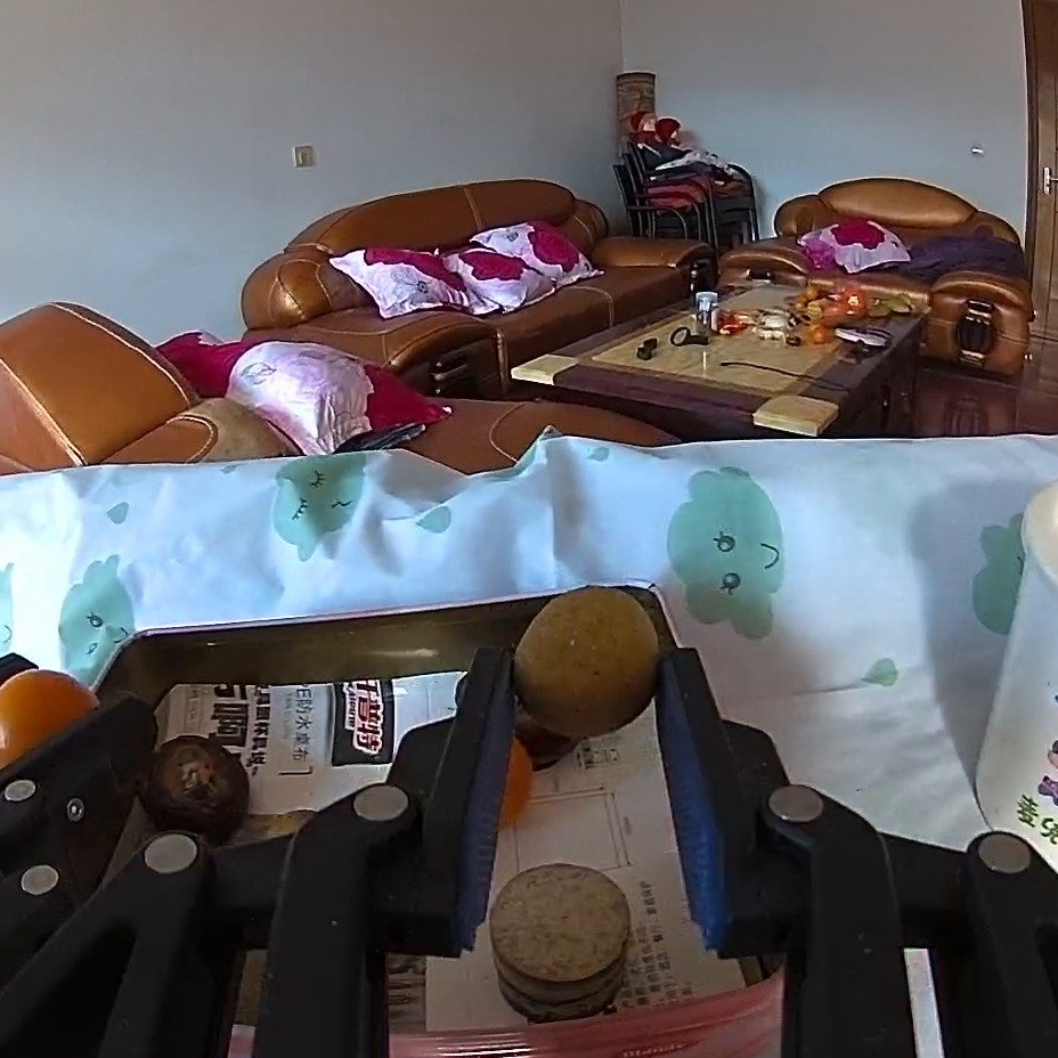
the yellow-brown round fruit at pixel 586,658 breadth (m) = 0.024
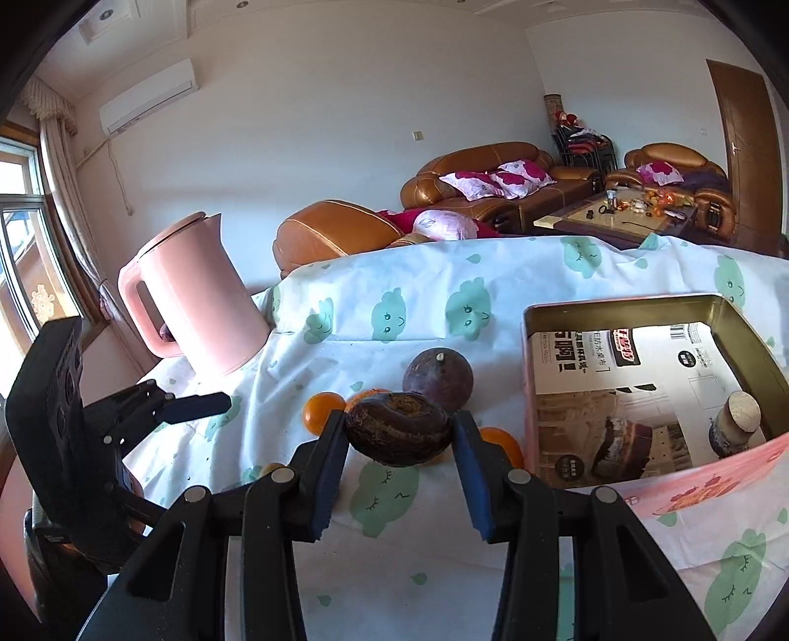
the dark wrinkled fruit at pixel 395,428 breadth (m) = 0.038
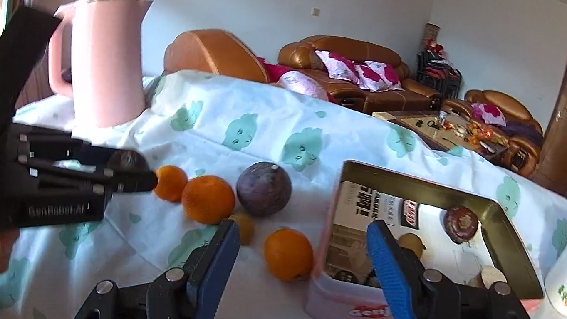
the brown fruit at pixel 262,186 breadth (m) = 0.048
